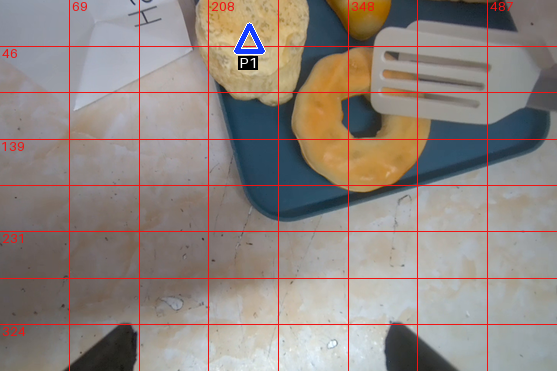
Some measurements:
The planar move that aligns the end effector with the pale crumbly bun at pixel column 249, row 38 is 0.2in to the left and 3.8in up.
